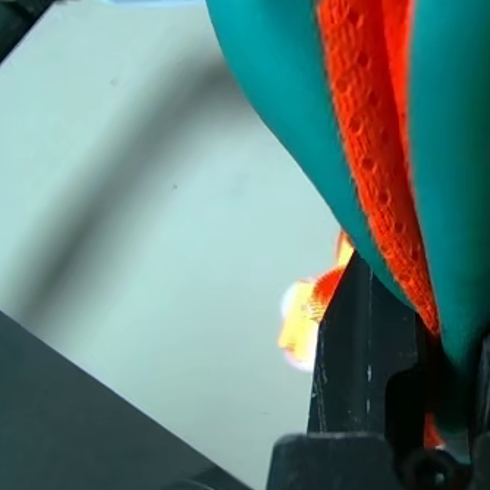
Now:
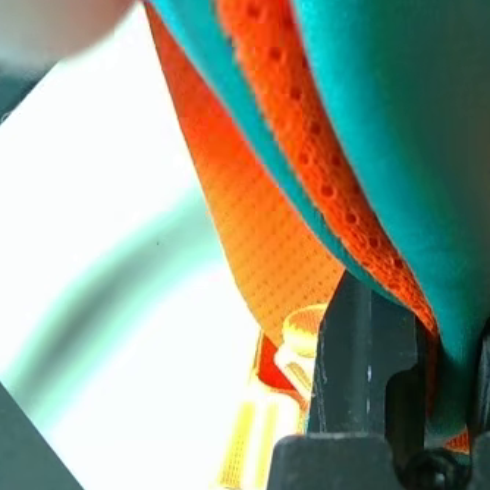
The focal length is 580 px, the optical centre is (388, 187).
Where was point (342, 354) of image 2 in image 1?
on the gripper
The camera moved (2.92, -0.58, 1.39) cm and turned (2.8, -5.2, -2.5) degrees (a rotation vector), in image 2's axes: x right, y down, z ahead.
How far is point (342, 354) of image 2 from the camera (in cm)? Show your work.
Match in image 1: it moves with the camera, so can't triangulate
Estimated depth ≈ 8.0 cm
